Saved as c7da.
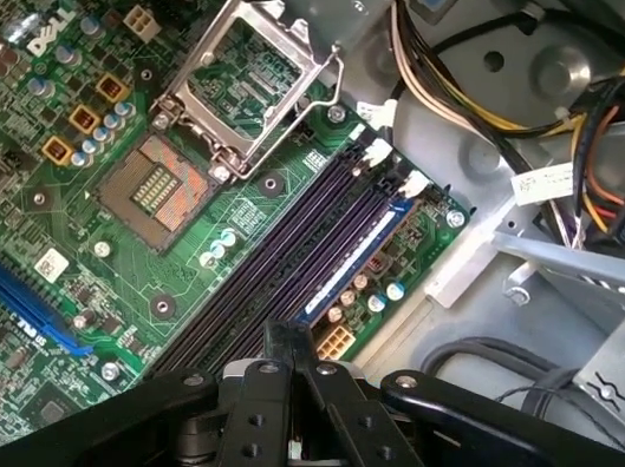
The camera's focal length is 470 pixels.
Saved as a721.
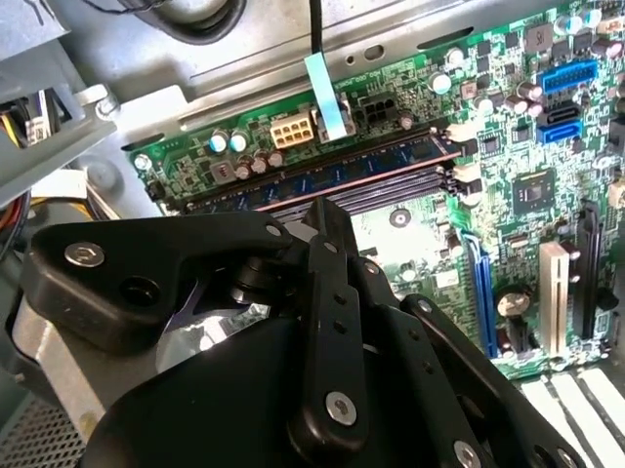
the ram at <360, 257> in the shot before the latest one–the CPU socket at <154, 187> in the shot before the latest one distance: 4 in
